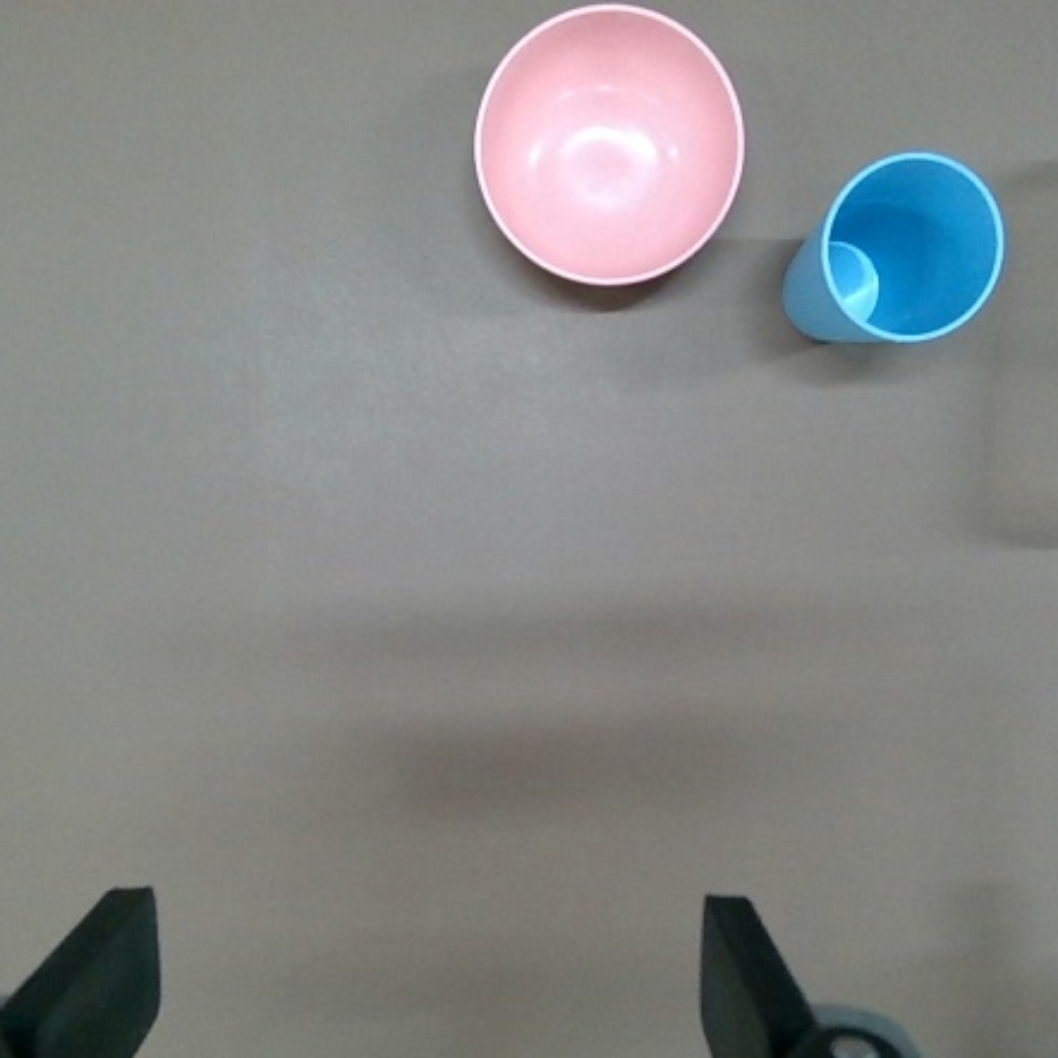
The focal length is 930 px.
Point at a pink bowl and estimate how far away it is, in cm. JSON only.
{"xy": [606, 149], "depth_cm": 49.9}
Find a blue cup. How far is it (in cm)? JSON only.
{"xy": [901, 264], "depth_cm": 48.7}
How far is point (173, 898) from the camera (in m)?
0.56
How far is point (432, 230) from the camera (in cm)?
51.7
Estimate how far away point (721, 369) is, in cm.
52.7
